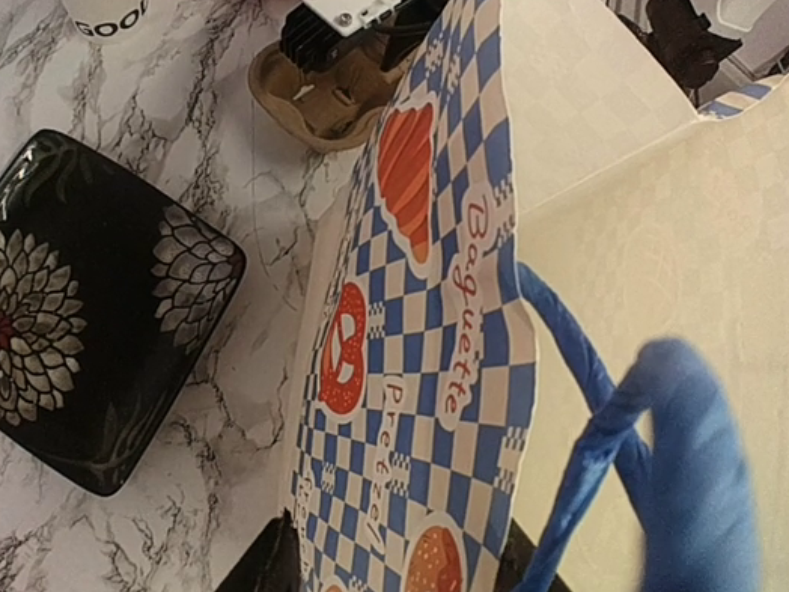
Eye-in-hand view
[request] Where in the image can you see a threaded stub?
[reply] not in this picture
